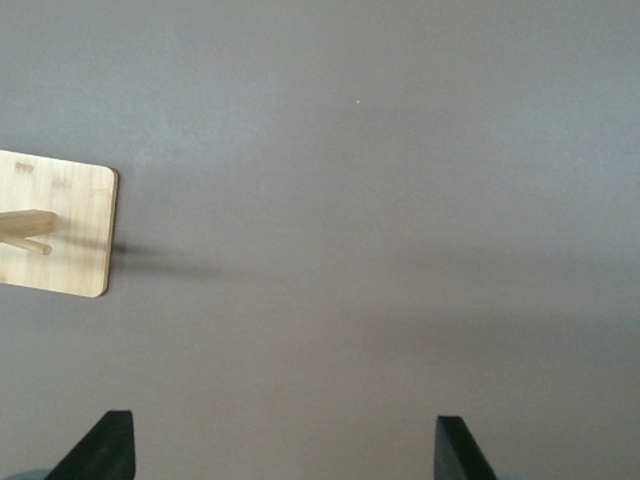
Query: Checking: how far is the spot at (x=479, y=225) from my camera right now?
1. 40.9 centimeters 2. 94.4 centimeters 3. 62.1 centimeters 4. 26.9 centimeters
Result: 3. 62.1 centimeters
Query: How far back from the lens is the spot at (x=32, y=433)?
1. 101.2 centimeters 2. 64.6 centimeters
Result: 2. 64.6 centimeters
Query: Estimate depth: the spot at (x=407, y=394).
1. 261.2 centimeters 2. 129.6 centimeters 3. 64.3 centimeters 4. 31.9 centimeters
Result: 3. 64.3 centimeters
